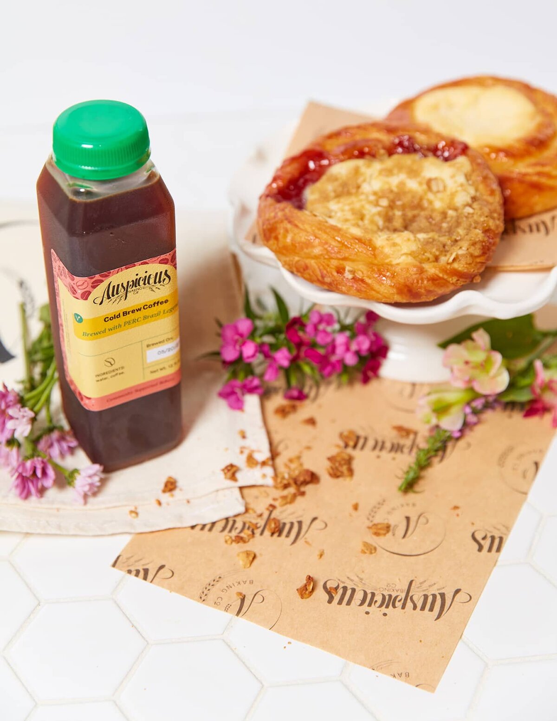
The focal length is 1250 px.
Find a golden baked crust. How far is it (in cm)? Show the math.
Location: (383, 212)
Endpoints: (257, 212), (501, 214)
Span in the image = √((501 - 257)² + (214 - 212)²) = 244 px
Physical span ≈ 11.9 cm
Distance = focal length · physical span / span in the image = 1250 · 11.9 / 244 = 61.0 cm
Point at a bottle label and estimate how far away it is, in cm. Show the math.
Location: (119, 331)
Endpoints: (109, 407), (127, 266)
Span in the image = √((127 - 109)² + (407 - 266)²) = 142 px
Physical span ≈ 6.3 cm
Distance = focal length · physical span / span in the image = 1250 · 6.3 / 142 = 55.5 cm
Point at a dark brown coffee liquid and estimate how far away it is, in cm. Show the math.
Location: (95, 254)
Endpoints: (100, 198), (127, 464)
Span in the image = √((127 - 100)² + (464 - 198)²) = 267 px
Physical span ≈ 11.4 cm
Distance = focal length · physical span / span in the image = 1250 · 11.4 / 267 = 53.4 cm
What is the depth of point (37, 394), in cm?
61.4
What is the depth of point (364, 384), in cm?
67.4
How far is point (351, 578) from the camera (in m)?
0.577
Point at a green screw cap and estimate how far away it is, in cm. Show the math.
Location: (100, 140)
Endpoints: (53, 143), (148, 137)
Span in the image = √((148 - 53)² + (143 - 137)²) = 95 px
Physical span ≈ 3.9 cm
Distance = focal length · physical span / span in the image = 1250 · 3.9 / 95 = 51.3 cm
